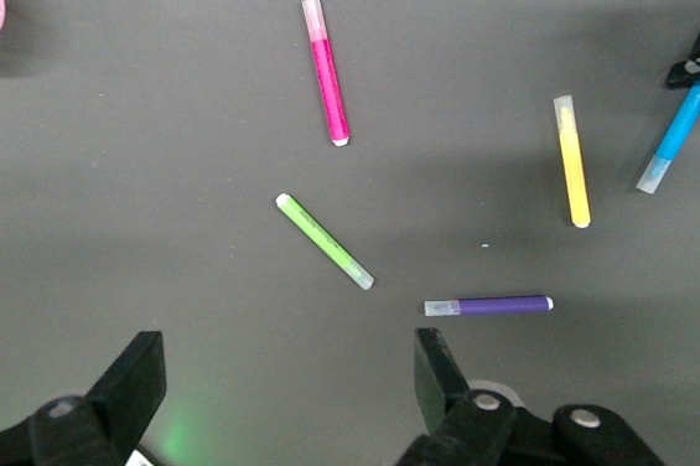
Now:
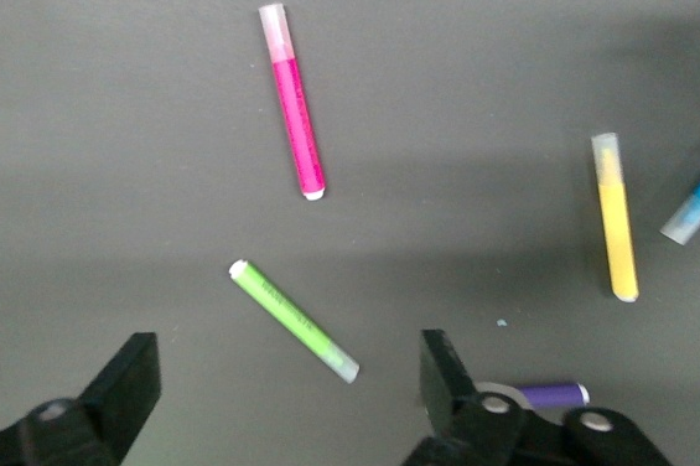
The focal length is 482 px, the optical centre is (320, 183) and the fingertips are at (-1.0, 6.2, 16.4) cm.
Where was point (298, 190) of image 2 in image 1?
[329, 138]
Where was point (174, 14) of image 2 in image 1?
[238, 6]
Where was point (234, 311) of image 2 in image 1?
[279, 232]
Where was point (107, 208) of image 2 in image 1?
[184, 153]
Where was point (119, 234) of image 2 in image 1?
[193, 173]
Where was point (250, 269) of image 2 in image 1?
[291, 200]
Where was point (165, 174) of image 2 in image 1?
[229, 126]
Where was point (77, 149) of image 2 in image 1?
[164, 109]
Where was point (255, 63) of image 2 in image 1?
[298, 42]
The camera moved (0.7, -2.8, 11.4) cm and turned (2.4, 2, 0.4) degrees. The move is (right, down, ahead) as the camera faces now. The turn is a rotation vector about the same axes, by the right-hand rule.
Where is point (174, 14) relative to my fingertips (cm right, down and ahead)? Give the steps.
Same point in image 1: (238, 6)
Lens distortion: small
With the camera's turn undone = (238, 6) rotated by (-2.4, -2, -0.4) degrees = (221, 28)
Shift in x = 221 - 174 = 47 px
Pixels from centre = 221 - 320 = -99 px
Depth = (focal length · move right - pixels from centre · move ahead) / shift = (482 · 0.7 - (-99) · 11.4) / 47 = (337.4 - (-1128.6)) / 47 = 1466 / 47 = 31.2 cm
Right of the camera ≈ -9.6 cm
Down from the camera ≈ -11.1 cm
From the fingertips = (right, down, depth) - fingertips = (-9.6, -11.1, 31.2) - (-1.0, 6.2, 16.4) = (-8.6, -17.3, 14.8) cm
Between the fingers? no
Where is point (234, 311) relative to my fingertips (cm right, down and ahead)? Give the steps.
Same point in image 1: (279, 232)
Lens distortion: small
With the camera's turn undone = (279, 232) rotated by (-2.4, -2, -0.4) degrees = (262, 253)
Shift in y = 253 - 311 = -58 px
Pixels from centre = 253 - 183 = 70 px
Depth = (focal length · move down - pixels from centre · move ahead) / shift = (482 · (-2.8) - 70 · 11.4) / (-58) = (-1349.6 - 798) / (-58) = -2147.6 / (-58) = 37.0 cm
Right of the camera = (x - centre x) · depth / focal length = (234 - 320) · 37.0 / 482 = -6.6 cm
Down from the camera = (y - centre y) · depth / focal length = (311 - 183) · 37.0 / 482 = 9.8 cm
From the fingertips = (right, down, depth) - fingertips = (-6.6, 9.8, 37.0) - (-1.0, 6.2, 16.4) = (-5.6, 3.6, 20.6) cm
Between the fingers? no
